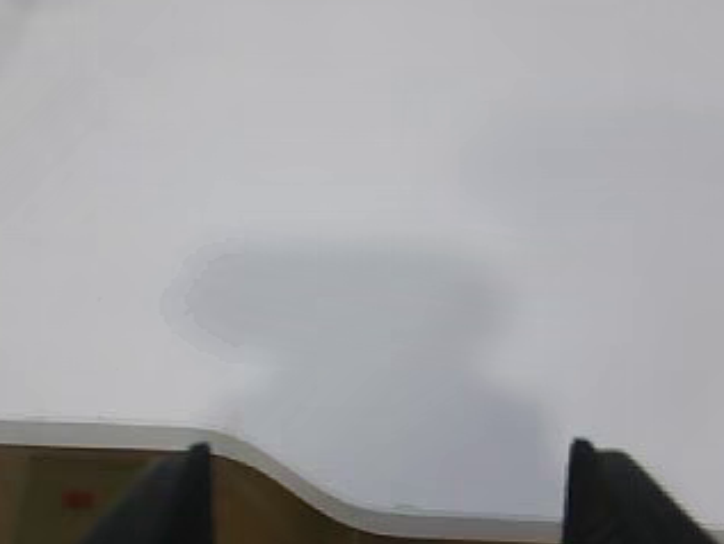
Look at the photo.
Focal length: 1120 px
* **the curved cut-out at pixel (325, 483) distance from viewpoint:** 33.3 cm.
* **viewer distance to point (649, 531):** 9.6 cm.
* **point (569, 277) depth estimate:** 37.4 cm.
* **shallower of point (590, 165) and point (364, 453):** Point (364, 453).
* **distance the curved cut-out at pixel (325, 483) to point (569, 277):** 10.9 cm.
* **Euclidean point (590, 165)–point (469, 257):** 6.1 cm.
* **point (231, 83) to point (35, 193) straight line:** 8.3 cm.
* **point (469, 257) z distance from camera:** 37.9 cm.
